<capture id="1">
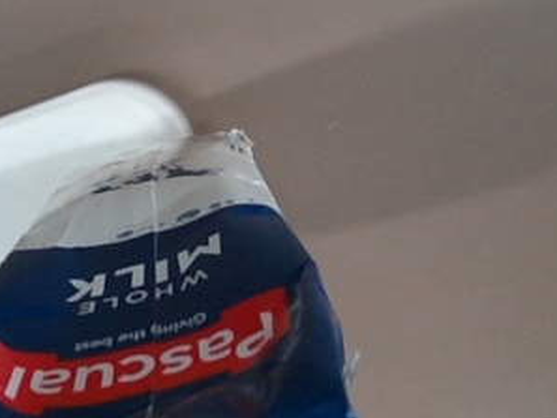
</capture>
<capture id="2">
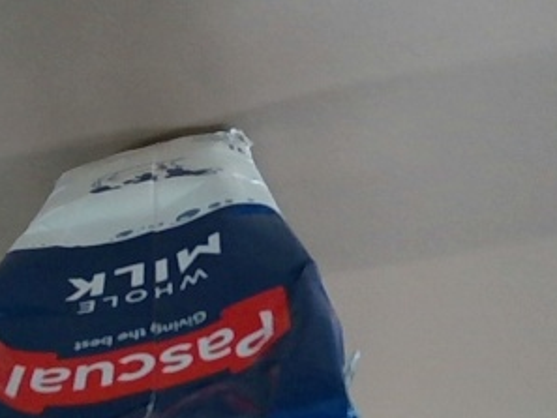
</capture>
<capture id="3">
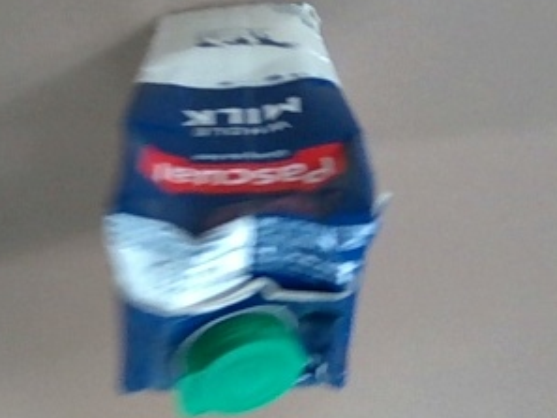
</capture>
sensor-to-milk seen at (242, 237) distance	19.6cm
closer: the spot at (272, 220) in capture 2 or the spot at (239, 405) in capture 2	the spot at (239, 405) in capture 2
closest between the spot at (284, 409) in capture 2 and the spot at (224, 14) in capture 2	the spot at (284, 409) in capture 2
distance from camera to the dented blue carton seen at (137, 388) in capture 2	11.4cm
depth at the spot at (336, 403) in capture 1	10.8cm
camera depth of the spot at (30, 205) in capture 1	33.8cm
